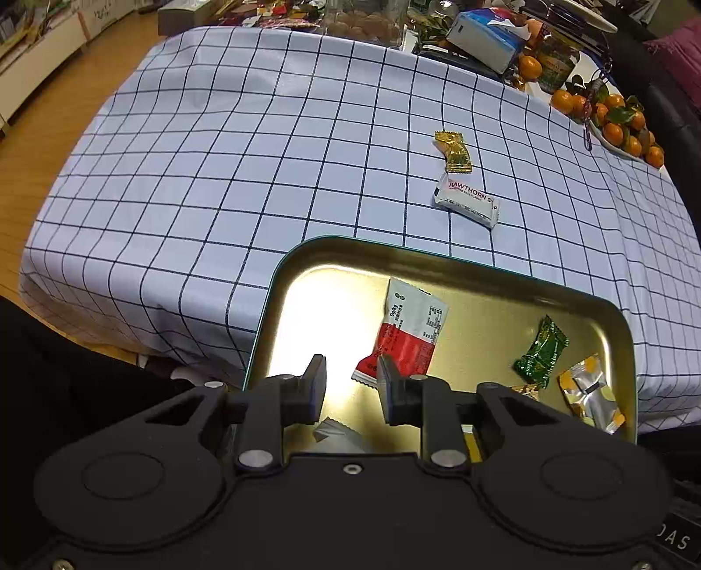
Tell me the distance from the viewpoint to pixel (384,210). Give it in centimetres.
Around 27.0 cm.

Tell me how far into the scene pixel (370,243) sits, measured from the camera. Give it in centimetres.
Maybe 20.7 cm.

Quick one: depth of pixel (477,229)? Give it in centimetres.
That's 27.1 cm.

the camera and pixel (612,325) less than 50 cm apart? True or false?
True.

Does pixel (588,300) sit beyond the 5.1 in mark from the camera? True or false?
True.

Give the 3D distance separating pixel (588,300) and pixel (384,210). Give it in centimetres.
Somewhere around 19.1 cm.

